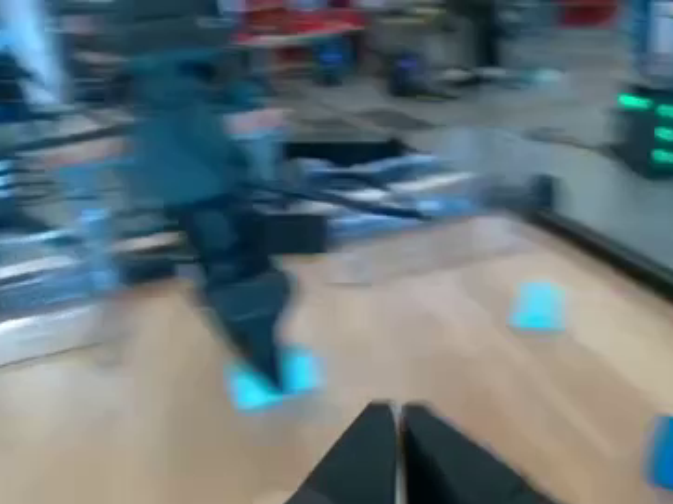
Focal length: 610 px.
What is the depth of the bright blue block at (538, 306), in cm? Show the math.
Physical span ≈ 4.3 cm
Edges: (515, 306), (562, 306)
Apparent span = 562 - 515 = 47 px
Depth = focal length × physical span / apparent span = 610 × 4.3 / 47 = 55.8 cm
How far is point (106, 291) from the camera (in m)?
0.721
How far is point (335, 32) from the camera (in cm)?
476.5
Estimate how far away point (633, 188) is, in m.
3.225
